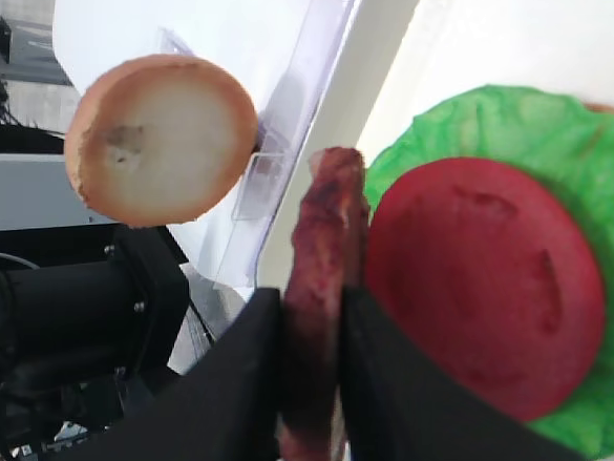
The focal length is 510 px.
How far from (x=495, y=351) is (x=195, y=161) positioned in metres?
0.178

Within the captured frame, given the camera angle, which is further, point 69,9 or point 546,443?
point 69,9

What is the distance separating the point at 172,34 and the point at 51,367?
0.848ft

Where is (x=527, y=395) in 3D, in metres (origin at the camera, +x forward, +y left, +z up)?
(0.147, -0.062, -0.047)

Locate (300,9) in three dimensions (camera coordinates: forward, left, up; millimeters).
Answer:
(265, 3, 115)

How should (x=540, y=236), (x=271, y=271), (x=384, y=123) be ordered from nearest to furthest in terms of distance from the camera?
(x=540, y=236)
(x=384, y=123)
(x=271, y=271)

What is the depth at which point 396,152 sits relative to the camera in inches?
7.40

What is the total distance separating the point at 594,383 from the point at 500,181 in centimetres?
6.1

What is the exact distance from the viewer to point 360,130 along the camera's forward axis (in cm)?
23.1

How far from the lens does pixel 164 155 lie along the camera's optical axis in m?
0.256

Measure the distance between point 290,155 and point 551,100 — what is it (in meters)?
0.146

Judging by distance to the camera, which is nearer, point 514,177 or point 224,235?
point 514,177

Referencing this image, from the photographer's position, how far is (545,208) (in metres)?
0.141

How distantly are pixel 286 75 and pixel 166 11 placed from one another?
15.5cm

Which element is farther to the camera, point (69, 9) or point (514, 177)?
point (69, 9)

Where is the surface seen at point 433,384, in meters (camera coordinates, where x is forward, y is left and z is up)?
(0.078, -0.019, -0.023)

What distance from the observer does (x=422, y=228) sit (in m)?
0.172

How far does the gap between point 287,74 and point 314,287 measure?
19.6cm

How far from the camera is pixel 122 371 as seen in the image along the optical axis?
1.414 feet

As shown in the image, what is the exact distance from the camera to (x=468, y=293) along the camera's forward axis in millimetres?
160

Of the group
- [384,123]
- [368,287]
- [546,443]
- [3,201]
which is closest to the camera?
[546,443]

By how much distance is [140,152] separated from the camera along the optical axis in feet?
0.813

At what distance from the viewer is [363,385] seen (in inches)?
3.38
